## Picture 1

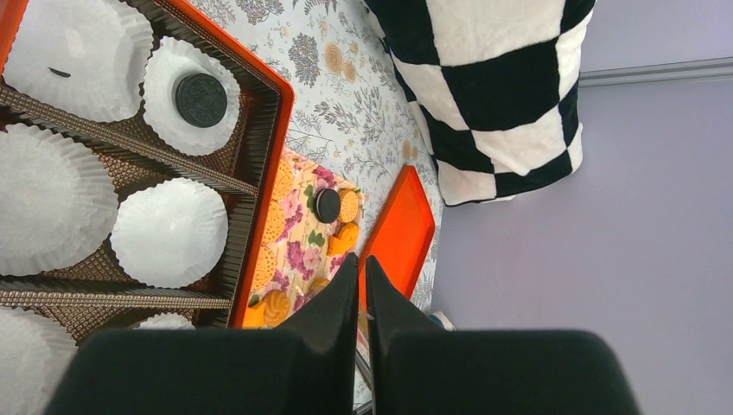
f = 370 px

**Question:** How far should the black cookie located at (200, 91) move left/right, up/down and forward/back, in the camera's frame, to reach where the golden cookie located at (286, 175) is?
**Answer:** Right by 52 mm, down by 63 mm, forward by 105 mm.

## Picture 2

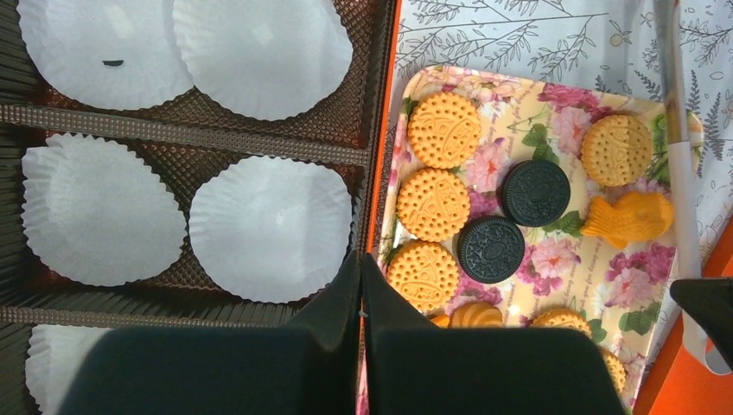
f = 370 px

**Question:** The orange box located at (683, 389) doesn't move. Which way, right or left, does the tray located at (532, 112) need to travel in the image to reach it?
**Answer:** Right.

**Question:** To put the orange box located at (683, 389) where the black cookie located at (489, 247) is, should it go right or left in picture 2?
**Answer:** Left.

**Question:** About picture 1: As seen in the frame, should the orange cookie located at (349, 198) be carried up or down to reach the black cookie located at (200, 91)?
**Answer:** Up.

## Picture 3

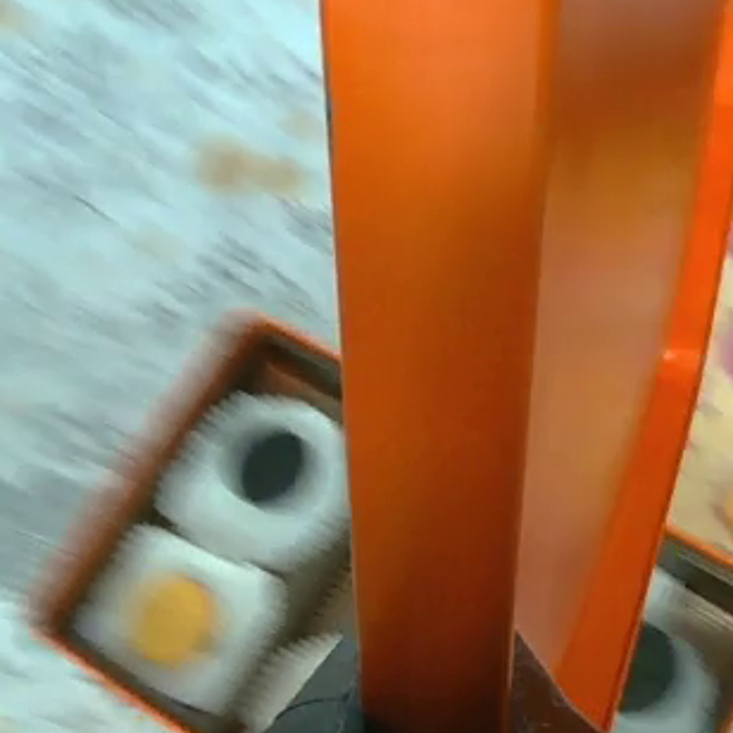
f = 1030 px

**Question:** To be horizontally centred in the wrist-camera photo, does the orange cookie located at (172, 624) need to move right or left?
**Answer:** Right.

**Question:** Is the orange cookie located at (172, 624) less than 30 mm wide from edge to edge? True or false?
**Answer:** False.

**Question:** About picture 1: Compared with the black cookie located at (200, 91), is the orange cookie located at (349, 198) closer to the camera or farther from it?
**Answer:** Farther.

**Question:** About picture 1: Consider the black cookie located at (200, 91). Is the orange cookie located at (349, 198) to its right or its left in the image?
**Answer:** Right.

